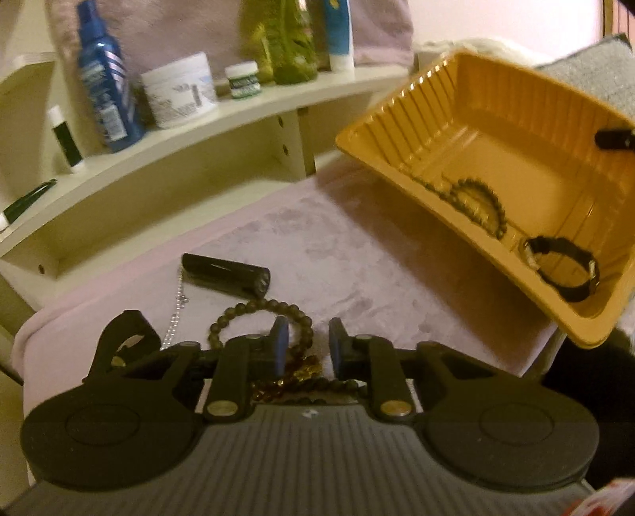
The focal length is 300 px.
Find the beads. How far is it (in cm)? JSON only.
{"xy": [480, 202], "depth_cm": 22.7}
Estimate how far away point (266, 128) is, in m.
0.32
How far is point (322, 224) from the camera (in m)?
0.24
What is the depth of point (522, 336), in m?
0.15
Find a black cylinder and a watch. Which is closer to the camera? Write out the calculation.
Black cylinder: pixel (226, 273), depth ≈ 20.2 cm
Watch: pixel (563, 270), depth ≈ 16.7 cm
Compare the depths: 16.7 < 20.2
Closer to the camera: watch
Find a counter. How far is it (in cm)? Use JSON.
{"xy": [357, 254], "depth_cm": 21.7}
